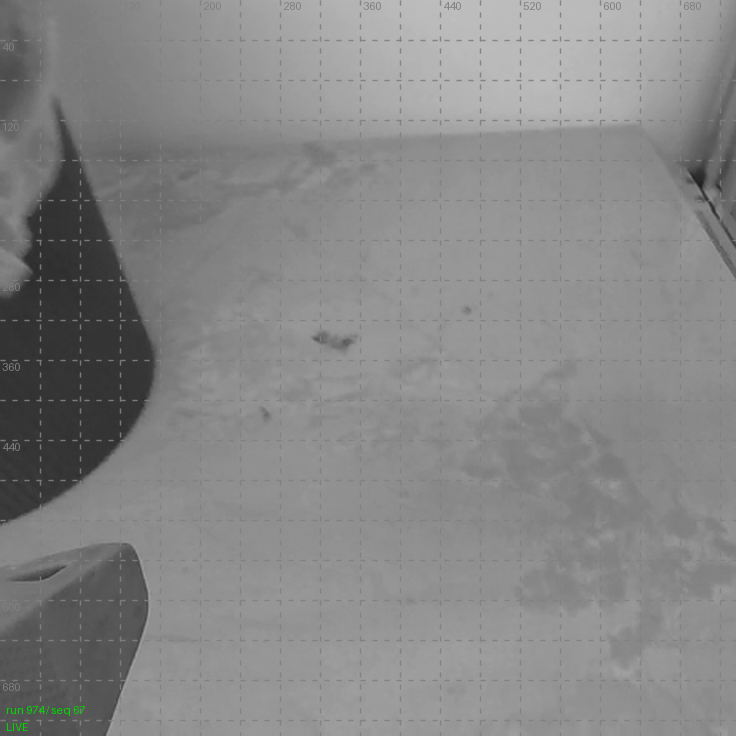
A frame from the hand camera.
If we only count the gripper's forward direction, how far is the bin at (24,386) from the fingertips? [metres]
Around 0.19 m forward.
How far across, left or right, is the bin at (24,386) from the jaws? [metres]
Something like 0.21 m to the left.
